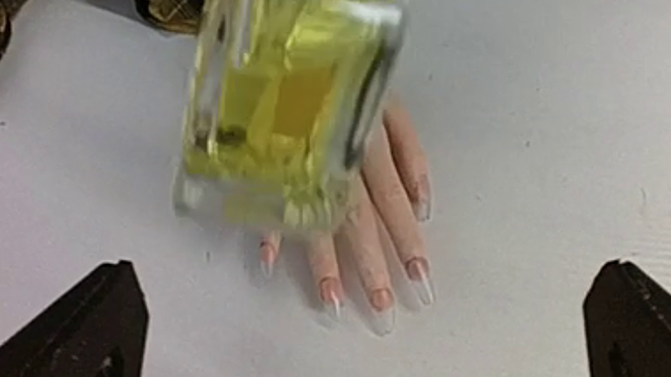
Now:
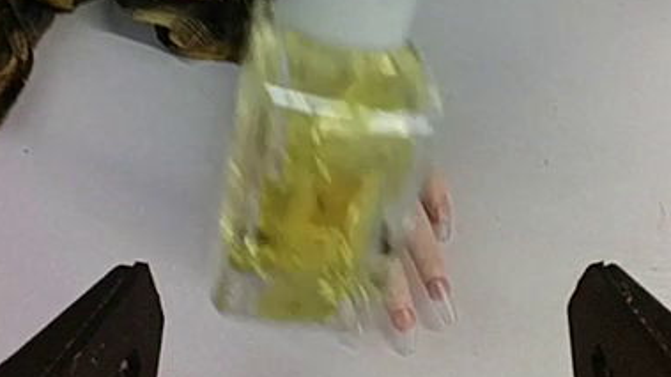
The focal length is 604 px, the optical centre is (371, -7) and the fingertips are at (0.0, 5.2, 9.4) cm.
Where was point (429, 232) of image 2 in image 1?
[408, 211]
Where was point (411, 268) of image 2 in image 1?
[389, 246]
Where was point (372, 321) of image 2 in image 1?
[350, 300]
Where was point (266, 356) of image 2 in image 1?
[243, 337]
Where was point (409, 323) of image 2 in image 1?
[387, 302]
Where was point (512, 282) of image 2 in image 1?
[492, 263]
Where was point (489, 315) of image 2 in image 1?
[468, 296]
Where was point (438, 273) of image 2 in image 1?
[417, 253]
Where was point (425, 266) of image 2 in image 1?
[404, 246]
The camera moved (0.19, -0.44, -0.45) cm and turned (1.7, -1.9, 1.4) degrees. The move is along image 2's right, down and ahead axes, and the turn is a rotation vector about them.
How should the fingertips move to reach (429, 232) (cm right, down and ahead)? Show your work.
Same point in image 1: (408, 211)
Lens distortion: too large to triangulate
Depth by eye ≈ 29.1 cm
Right of the camera ≈ 2.9 cm
Down from the camera ≈ 12.2 cm
From the fingertips = (right, down, depth) − fingertips = (2.9, 12.2, 29.1) − (0.0, 5.2, 9.4) = (2.9, 7.0, 19.7) cm
If I closed now, would that point be between the fingertips? no
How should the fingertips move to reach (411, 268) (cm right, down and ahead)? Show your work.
Same point in image 1: (389, 246)
Lens distortion: too large to triangulate
Depth by eye ≈ 27.8 cm
Right of the camera ≈ 2.0 cm
Down from the camera ≈ 13.6 cm
From the fingertips = (right, down, depth) − fingertips = (2.0, 13.6, 27.8) − (0.0, 5.2, 9.4) = (2.0, 8.4, 18.4) cm
If I closed now, would that point be between the fingertips? no
